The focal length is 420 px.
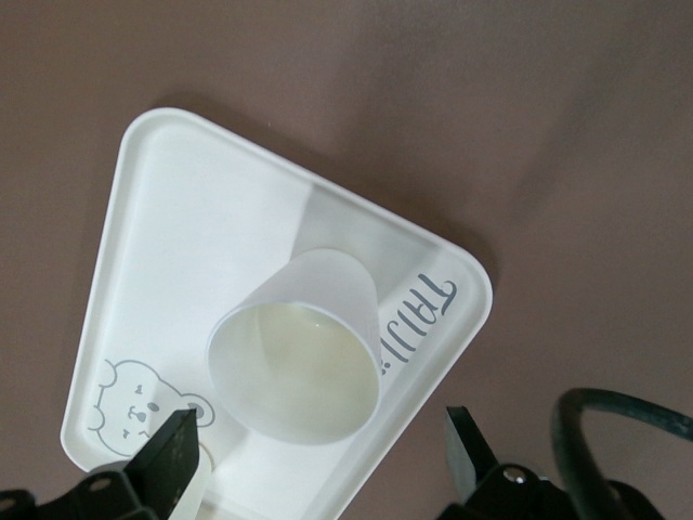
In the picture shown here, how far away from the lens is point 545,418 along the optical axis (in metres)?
0.265

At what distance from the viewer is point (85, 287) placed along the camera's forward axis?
11.12 inches

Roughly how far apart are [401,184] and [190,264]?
13.7 centimetres

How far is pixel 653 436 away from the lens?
258mm

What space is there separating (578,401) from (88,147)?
32.5cm

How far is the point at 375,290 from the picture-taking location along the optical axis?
0.761 ft

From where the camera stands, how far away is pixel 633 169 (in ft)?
0.663

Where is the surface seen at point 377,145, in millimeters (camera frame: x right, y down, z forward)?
(15, -60, 217)

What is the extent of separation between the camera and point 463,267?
22.9 cm

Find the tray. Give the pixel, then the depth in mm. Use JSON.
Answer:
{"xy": [164, 206], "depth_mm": 244}

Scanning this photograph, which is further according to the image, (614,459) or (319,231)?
(614,459)

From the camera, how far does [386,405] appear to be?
0.900 ft

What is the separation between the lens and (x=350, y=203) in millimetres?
226

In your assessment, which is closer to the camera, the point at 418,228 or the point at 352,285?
the point at 352,285

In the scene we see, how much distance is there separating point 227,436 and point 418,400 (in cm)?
15.0

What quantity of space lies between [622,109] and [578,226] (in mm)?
58

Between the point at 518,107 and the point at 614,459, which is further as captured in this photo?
the point at 614,459

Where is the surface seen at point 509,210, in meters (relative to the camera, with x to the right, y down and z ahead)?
(0.084, -0.027, 0.219)
